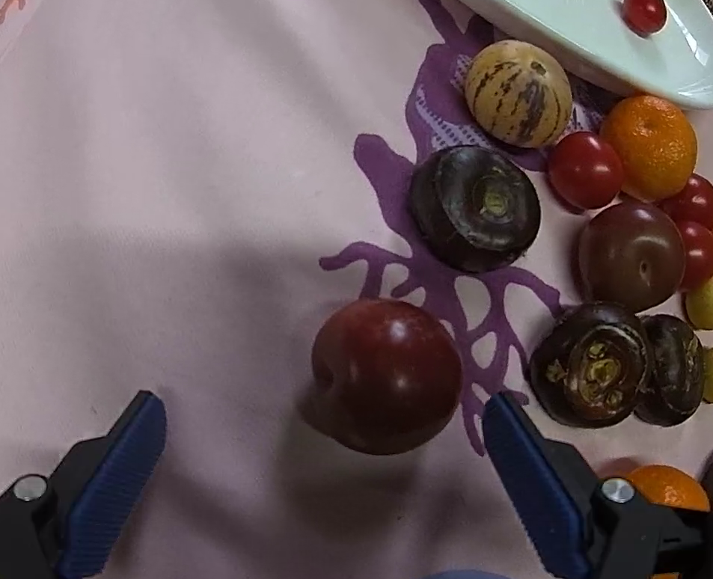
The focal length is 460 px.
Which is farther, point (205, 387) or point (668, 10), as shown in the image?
point (668, 10)

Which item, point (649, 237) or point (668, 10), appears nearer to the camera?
point (649, 237)

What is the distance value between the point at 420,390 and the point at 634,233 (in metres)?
0.09

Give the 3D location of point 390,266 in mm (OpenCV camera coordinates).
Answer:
(10, -7, 143)

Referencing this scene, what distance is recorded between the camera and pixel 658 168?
0.486 ft

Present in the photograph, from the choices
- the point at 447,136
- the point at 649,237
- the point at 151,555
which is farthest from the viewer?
the point at 447,136

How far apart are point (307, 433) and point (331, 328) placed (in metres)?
0.04

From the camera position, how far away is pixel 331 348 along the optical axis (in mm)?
109

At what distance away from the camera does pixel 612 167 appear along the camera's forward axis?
0.15 m

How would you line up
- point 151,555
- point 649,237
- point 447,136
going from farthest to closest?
1. point 447,136
2. point 649,237
3. point 151,555

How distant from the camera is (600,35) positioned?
0.20m

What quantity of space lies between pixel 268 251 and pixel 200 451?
0.06 m

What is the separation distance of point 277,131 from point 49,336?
10.0 centimetres

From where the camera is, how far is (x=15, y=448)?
0.10m

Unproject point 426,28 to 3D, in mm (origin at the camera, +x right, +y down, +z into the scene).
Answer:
(32, -113, 176)

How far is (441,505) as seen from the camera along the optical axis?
128 millimetres

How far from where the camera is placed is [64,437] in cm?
10.9

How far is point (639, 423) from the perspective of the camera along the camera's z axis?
14.8cm

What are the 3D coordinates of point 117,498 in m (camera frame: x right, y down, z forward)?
(-0.049, 0.045, 0.081)

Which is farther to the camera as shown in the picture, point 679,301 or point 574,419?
point 679,301

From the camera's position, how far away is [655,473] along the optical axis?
118 mm

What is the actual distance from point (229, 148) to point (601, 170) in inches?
5.19

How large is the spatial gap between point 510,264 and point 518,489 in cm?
7.3
